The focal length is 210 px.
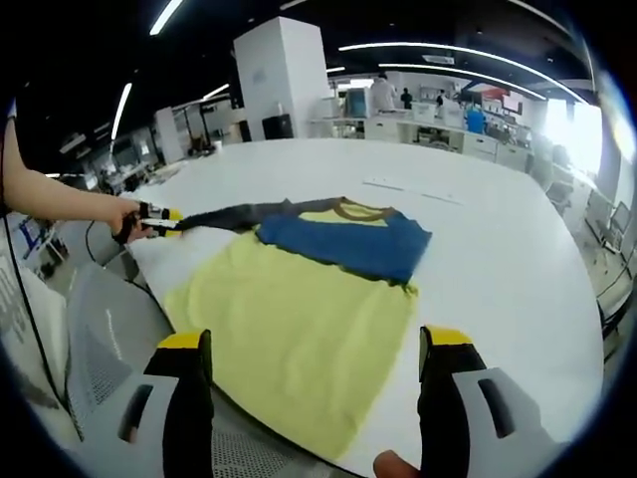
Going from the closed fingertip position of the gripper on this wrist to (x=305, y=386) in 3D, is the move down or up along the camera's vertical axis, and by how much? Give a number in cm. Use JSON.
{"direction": "down", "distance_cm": 10.4}

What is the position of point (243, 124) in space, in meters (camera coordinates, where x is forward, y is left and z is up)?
(3.275, 1.292, 2.090)

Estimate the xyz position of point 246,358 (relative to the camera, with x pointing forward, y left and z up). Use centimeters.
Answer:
(22.1, 8.4, -14.6)

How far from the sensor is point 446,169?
62.9 centimetres

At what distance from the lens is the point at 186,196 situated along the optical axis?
733 millimetres

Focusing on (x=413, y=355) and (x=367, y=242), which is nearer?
(x=413, y=355)

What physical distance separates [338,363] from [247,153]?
4.039 ft

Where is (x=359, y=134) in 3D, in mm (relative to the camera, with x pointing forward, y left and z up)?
(3139, -753, 1742)

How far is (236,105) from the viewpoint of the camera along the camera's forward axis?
2957 millimetres

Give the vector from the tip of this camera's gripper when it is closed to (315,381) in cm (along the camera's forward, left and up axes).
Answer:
(6.3, 1.1, -9.8)

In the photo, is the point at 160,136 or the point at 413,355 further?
the point at 160,136

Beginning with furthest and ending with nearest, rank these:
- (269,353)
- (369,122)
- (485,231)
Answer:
(369,122)
(485,231)
(269,353)

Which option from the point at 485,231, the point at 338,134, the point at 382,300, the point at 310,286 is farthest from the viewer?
the point at 338,134

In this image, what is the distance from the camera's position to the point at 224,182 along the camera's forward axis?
765 millimetres

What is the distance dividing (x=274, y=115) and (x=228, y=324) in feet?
10.484

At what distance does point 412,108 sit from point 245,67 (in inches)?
103.83

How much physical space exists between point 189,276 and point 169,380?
0.350 m

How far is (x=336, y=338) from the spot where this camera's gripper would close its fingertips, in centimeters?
12.3

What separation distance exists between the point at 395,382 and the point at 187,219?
59.4cm

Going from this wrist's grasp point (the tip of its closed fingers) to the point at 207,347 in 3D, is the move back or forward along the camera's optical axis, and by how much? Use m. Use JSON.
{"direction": "back", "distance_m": 0.037}

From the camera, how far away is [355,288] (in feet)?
0.949

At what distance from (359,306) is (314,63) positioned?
141.68 inches

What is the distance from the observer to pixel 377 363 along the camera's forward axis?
19.7 centimetres

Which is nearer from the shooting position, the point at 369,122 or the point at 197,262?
the point at 197,262

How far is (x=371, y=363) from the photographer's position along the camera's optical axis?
0.651 ft

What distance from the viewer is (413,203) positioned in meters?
0.463

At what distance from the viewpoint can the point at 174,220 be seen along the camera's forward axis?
1.458 feet
